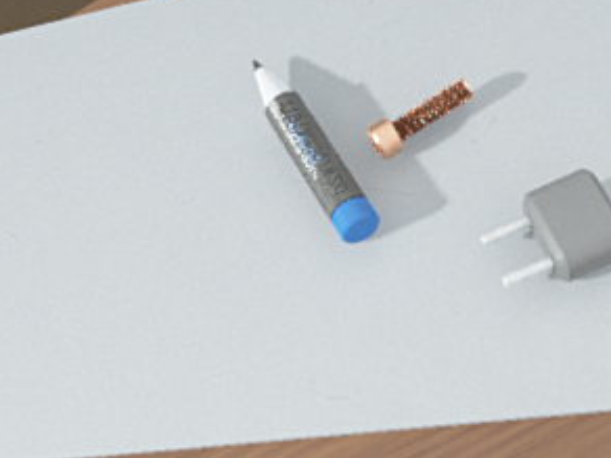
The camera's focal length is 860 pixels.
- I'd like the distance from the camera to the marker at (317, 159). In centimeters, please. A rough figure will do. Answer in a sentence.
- The marker at (317, 159) has a depth from the camera of 35 cm.
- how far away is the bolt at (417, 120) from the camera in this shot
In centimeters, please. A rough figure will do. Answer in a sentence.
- The z-distance from the camera to the bolt at (417, 120) is 36 cm.
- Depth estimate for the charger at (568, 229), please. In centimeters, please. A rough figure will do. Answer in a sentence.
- From the lens, the charger at (568, 229) is about 31 cm away.
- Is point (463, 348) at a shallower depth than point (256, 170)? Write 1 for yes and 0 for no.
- 1
